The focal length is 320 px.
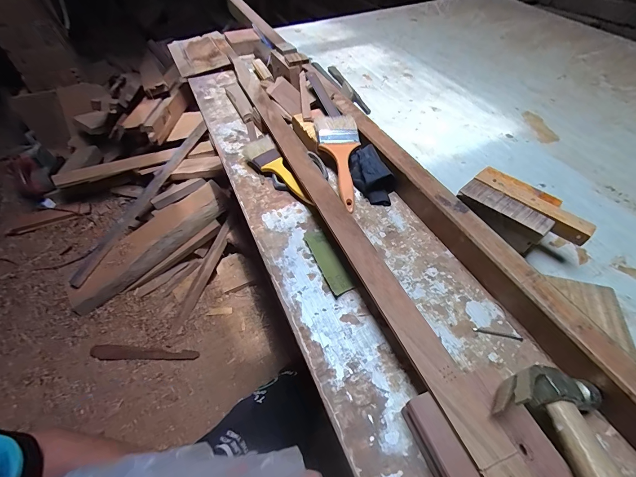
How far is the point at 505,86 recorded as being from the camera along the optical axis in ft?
2.43

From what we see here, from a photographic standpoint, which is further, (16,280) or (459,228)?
(16,280)

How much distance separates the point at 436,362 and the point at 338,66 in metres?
0.77

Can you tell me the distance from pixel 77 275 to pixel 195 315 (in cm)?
55.4

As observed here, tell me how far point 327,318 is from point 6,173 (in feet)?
7.03

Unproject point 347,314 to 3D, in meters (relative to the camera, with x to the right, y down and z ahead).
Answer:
(0.035, 0.089, 0.373)

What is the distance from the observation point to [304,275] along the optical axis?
1.341 feet

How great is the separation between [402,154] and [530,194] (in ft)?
0.60

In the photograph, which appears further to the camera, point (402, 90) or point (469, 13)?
point (469, 13)

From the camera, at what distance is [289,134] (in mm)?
552

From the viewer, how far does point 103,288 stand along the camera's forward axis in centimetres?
124.2

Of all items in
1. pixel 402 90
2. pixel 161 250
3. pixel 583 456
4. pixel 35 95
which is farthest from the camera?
pixel 35 95

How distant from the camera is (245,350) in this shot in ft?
3.71

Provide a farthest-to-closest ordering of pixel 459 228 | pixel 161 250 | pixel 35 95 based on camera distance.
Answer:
pixel 35 95, pixel 161 250, pixel 459 228

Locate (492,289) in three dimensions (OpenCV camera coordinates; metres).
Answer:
(0.204, 0.059, 0.373)

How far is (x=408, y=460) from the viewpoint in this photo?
28.2 centimetres

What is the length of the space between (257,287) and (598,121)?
1.10 m

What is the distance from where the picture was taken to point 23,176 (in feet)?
5.29

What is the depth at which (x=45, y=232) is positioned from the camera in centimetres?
156.2

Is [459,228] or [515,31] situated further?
[515,31]

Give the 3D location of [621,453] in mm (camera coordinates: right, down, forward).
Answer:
(270, 191, 285)

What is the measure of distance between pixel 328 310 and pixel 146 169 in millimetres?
1504

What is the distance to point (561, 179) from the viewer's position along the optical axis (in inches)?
21.38
